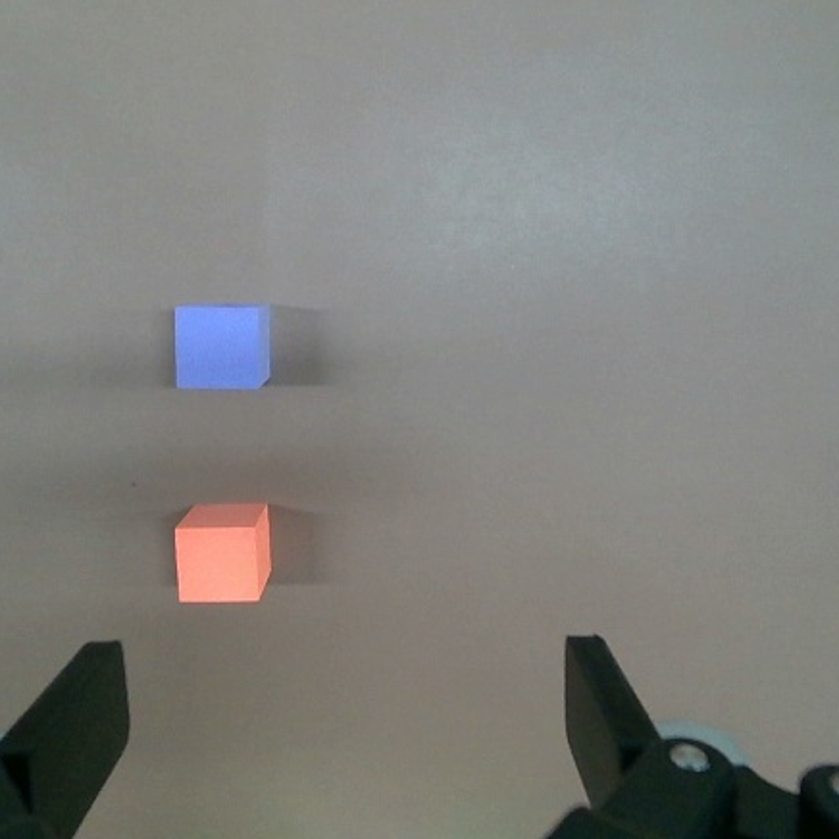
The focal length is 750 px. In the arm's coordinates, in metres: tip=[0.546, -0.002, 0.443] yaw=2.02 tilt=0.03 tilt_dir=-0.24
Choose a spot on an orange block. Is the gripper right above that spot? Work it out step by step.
Orange block: pixel (222, 539)
Spot straight below the gripper: (389, 374)
Gap right in the image ≈ -0.128 m
Gap up in the image ≈ -0.117 m
Image right, in the arm's axes = (cos(yaw), sin(yaw)) = (cos(2.02), sin(2.02)) = (-0.434, 0.901)
Image up, in the arm's axes = (-sin(yaw), cos(yaw)) = (-0.901, -0.434)
Move = gap right * image right + gap up * image up = -0.128 * (-0.434, 0.901) + (-0.117) * (-0.901, -0.434) = (0.161, -0.065) m
Goal = tip + move = (0.546, -0.002) + (0.161, -0.065) = (0.707, -0.067) m
Distance to move = sqrt(0.161^2 + (-0.065)^2) = 0.174 m
Lined up (within 0.02 m)? 0.174 >= 0.02, so no
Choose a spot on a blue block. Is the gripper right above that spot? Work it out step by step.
Blue block: pixel (222, 339)
Spot straight below the gripper: (389, 374)
Gap right in the image ≈ -0.119 m
Gap up in the image ≈ 0.035 m
Image right, in the arm's axes = (cos(yaw), sin(yaw)) = (cos(2.02), sin(2.02)) = (-0.434, 0.901)
Image up, in the arm's axes = (-sin(yaw), cos(yaw)) = (-0.901, -0.434)
Move = gap right * image right + gap up * image up = -0.119 * (-0.434, 0.901) + 0.035 * (-0.901, -0.434) = (0.020, -0.122) m
Goal = tip + move = (0.546, -0.002) + (0.020, -0.122) = (0.566, -0.124) m
Distance to move = sqrt(0.020^2 + (-0.122)^2) = 0.124 m
Lined up (within 0.02 m)? 0.124 >= 0.02, so no
